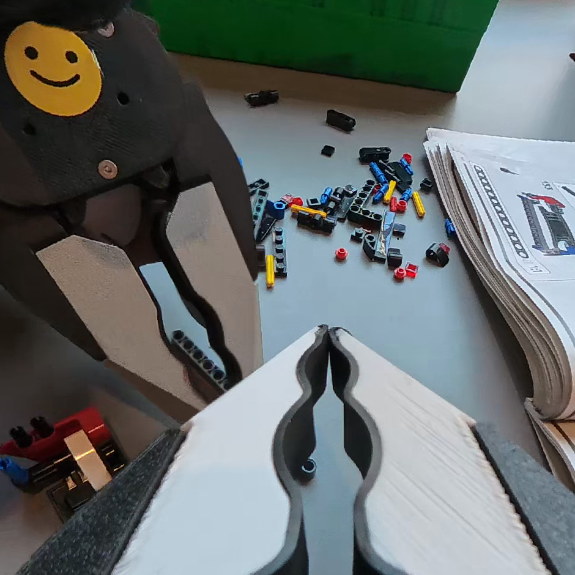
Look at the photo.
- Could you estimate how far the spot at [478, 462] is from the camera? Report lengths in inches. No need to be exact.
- Roughly 3 inches.
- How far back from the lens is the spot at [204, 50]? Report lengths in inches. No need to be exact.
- Roughly 19 inches.
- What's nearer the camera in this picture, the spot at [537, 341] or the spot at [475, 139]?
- The spot at [537, 341].
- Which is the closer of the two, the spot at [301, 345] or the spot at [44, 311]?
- The spot at [301, 345].
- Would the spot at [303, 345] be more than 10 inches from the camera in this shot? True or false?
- False.
